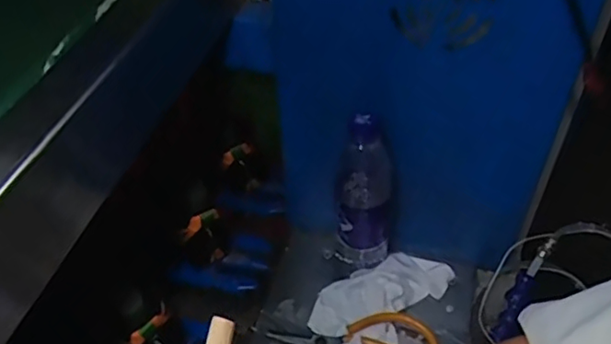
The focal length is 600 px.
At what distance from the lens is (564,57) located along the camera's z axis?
55.3 cm

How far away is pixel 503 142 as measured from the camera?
71.2 centimetres

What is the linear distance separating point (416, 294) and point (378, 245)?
0.074 m

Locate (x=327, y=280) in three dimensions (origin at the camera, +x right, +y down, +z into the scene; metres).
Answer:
(0.027, 0.134, 0.743)

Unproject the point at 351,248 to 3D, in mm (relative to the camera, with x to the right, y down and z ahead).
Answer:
(55, 93, 725)

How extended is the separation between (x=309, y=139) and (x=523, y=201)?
0.300 metres

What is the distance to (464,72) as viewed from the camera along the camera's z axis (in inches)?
25.46

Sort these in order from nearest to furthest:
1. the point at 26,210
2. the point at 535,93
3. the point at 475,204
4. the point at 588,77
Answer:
1. the point at 588,77
2. the point at 535,93
3. the point at 26,210
4. the point at 475,204

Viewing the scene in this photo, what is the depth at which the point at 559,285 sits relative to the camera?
70.3 cm

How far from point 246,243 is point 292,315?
0.159 meters

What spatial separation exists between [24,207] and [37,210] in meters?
0.014

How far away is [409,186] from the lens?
0.761 meters

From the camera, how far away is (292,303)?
2.365ft

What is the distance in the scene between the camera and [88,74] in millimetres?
386

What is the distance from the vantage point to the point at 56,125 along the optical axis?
0.352 m

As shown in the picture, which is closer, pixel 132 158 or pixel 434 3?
pixel 434 3

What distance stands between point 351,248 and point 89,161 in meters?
0.333

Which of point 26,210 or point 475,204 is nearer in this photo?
point 26,210

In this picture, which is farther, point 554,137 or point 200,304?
point 200,304

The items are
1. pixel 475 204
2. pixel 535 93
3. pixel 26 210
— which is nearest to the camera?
pixel 535 93

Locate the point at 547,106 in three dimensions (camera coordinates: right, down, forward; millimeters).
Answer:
(255, -70, 634)

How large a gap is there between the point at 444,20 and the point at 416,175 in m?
0.254

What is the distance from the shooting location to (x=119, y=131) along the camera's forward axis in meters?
0.712
